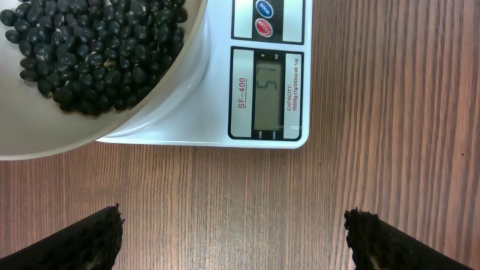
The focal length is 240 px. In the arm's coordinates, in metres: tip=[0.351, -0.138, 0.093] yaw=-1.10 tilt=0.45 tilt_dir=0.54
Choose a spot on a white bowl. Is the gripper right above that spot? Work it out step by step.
White bowl: at (42, 132)
Going straight down, the gripper lands at: (244, 176)
Offset right in the picture: about -0.108 m
Offset up in the picture: about 0.035 m
Picture right, in the arm's axes = (cos(yaw), sin(yaw)) = (cos(-1.10), sin(-1.10)) = (0.454, -0.891)
Picture up, in the arm's axes = (-sin(yaw), cos(yaw)) = (0.891, 0.454)
Move = offset right * picture right + offset up * picture up = -0.108 * (0.454, -0.891) + 0.035 * (0.891, 0.454) = (-0.018, 0.112) m
Goal = tip + move = (0.351, -0.138) + (-0.018, 0.112) = (0.333, -0.026) m
Length of the move = sqrt((-0.018)^2 + 0.112^2) = 0.113 m
Lined up (within 0.02 m)? 0.113 >= 0.02, so no
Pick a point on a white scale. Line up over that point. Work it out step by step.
White scale: at (245, 108)
Going straight down, the gripper lands at: (244, 176)
Offset right in the picture: about 0.001 m
Offset up in the picture: about 0.053 m
Picture right, in the arm's axes = (cos(yaw), sin(yaw)) = (cos(-1.10), sin(-1.10)) = (0.454, -0.891)
Picture up, in the arm's axes = (-sin(yaw), cos(yaw)) = (0.891, 0.454)
Move = offset right * picture right + offset up * picture up = 0.001 * (0.454, -0.891) + 0.053 * (0.891, 0.454) = (0.048, 0.023) m
Goal = tip + move = (0.351, -0.138) + (0.048, 0.023) = (0.399, -0.115) m
Length of the move = sqrt(0.048^2 + 0.023^2) = 0.053 m
Lined up already (within 0.02 m)? 0.053 >= 0.02, so no
